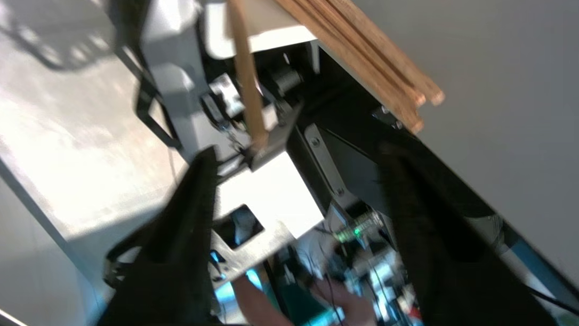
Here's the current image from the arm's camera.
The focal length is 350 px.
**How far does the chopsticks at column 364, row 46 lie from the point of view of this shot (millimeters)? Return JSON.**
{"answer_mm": 149}

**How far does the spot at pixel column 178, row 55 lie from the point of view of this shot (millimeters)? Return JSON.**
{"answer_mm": 545}

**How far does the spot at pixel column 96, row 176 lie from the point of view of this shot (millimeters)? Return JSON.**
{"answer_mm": 963}

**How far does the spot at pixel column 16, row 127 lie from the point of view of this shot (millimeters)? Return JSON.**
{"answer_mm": 747}

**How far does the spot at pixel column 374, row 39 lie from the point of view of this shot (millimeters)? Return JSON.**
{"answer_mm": 145}

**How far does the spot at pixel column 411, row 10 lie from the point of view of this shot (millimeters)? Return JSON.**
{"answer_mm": 172}

